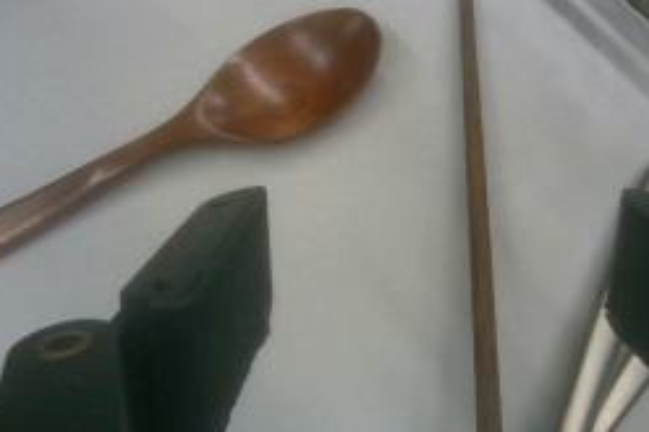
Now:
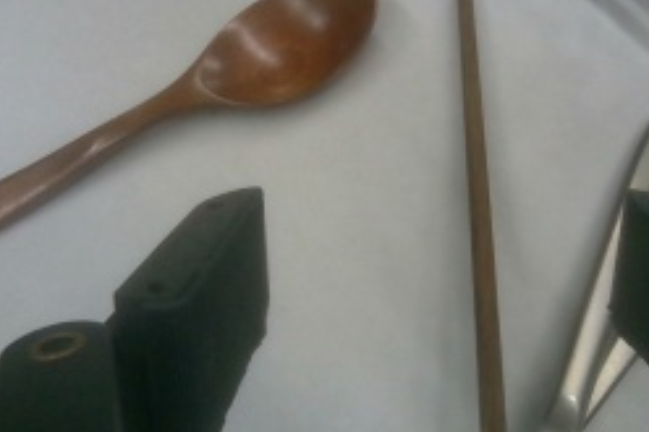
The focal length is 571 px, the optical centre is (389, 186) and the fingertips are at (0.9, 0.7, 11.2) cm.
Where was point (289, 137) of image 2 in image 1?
[291, 174]
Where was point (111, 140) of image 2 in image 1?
[111, 171]
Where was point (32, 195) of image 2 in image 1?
[28, 225]
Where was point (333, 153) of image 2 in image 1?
[334, 190]
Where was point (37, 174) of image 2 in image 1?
[34, 204]
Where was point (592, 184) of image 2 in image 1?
[591, 230]
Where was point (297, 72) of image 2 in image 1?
[299, 108]
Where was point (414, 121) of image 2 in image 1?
[416, 160]
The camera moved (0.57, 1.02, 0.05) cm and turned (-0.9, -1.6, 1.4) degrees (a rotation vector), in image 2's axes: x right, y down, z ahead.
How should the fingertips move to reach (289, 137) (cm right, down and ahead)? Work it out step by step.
Same point in image 1: (291, 174)
Lens distortion: small
With the camera's turn undone = (291, 174) rotated by (0.9, 1.6, -1.4) degrees = (307, 167)
Parallax in y = 167 − 137 = 30 px
Pixels from centre = 167 − 186 = -19 px
Depth = (focal length × move down − pixels from centre × move ahead) / parallax = (571 × 1.02 − (-19) × 0.05) / 30 = (582.42 − (-0.95)) / 30 = 583.37 / 30 = 19.4 cm
Right of the camera = (x − centre x) × depth / focal length = (289 − 389) × 19.4 / 571 = -3.4 cm
Down from the camera = (y − centre y) × depth / focal length = (137 − 186) × 19.4 / 571 = -1.7 cm
Offset = (right, down, depth) − fingertips = (-3.4, -1.7, 19.4) − (0.9, 0.7, 11.2) = (-4.3, -2.4, 8.2) cm
Between the fingers? no
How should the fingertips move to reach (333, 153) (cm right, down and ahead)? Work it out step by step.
Same point in image 1: (334, 190)
Lens distortion: small
With the camera's turn undone = (334, 190) rotated by (0.9, 1.6, -1.4) degrees = (350, 182)
Parallax in y = 182 − 153 = 29 px
Pixels from centre = 182 − 186 = -4 px
Depth = (focal length × move down − pixels from centre × move ahead) / parallax = (571 × 1.02 − (-4) × 0.05) / 29 = (582.42 − (-0.2)) / 29 = 582.62 / 29 = 20.1 cm
Right of the camera = (x − centre x) × depth / focal length = (333 − 389) × 20.1 / 571 = -2.0 cm
Down from the camera = (y − centre y) × depth / focal length = (153 − 186) × 20.1 / 571 = -1.2 cm
Offset = (right, down, depth) − fingertips = (-2.0, -1.2, 20.1) − (0.9, 0.7, 11.2) = (-2.9, -1.9, 8.9) cm
Between the fingers? no
